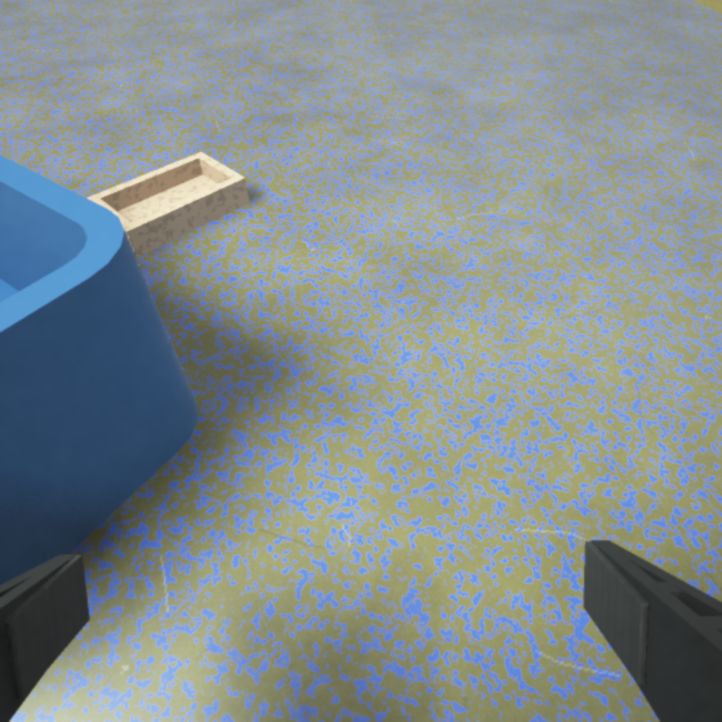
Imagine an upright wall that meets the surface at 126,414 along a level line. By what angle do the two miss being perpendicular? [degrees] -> 90 deg
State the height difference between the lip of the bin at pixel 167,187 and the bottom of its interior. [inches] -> 0.4 in
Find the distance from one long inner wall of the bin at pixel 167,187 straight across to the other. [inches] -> 1.3 in
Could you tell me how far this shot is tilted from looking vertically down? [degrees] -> 41 deg
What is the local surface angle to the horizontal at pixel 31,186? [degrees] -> 0 deg
